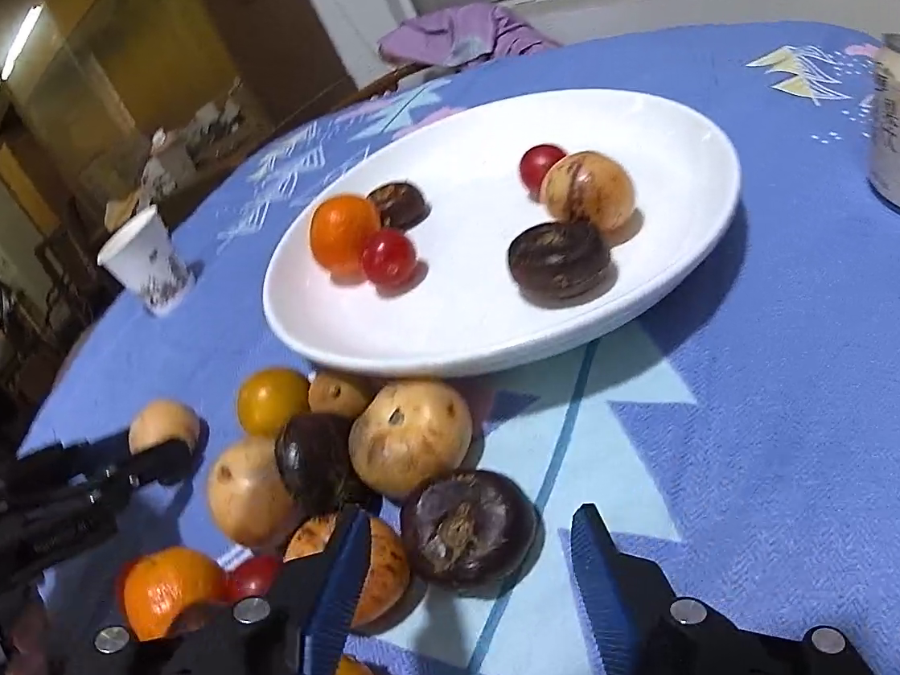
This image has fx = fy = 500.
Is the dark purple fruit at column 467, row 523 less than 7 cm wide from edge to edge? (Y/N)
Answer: Y.
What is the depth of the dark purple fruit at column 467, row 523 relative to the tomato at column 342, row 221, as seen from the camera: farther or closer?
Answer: Closer.
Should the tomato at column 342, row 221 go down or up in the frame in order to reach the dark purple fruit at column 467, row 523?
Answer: Down.
